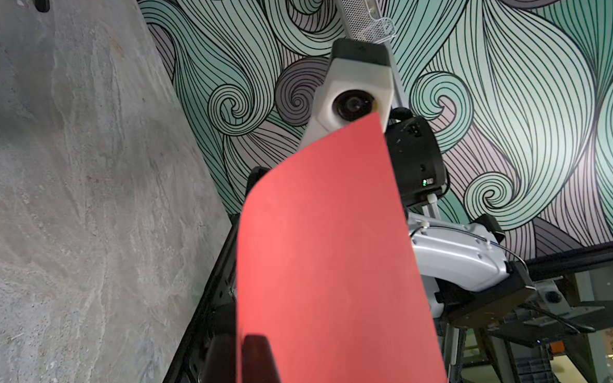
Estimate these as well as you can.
what is distance of pixel x=549, y=64 to the camera
Answer in centimeters. Leave out the unit.
72.4
Camera-to-pixel x=24, y=159 range, in centimeters? Leave out the unit.
30.0
Please report the distance between the lens and pixel x=32, y=228. Answer in centimeters. Leave out the unit.
29.5
Need depth of pixel x=611, y=243 from the camera. Answer in centimeters. Leave out the unit.
85.6
